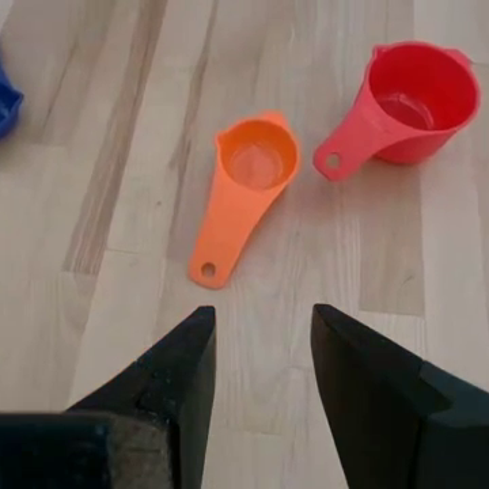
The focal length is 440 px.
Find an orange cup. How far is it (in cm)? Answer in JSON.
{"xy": [258, 147], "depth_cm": 33.6}
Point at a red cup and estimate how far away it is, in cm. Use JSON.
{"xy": [414, 107], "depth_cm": 36.6}
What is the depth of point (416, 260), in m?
0.325
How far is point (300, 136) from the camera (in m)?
0.361
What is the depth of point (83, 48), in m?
0.384
